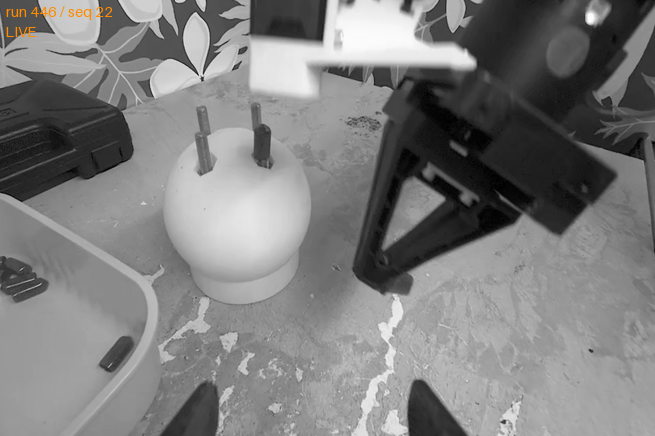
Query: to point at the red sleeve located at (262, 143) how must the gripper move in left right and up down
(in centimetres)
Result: left: 3.6, up: 1.5
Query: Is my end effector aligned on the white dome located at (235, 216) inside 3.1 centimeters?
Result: No
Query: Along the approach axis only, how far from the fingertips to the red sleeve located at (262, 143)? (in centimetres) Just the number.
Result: 16.9
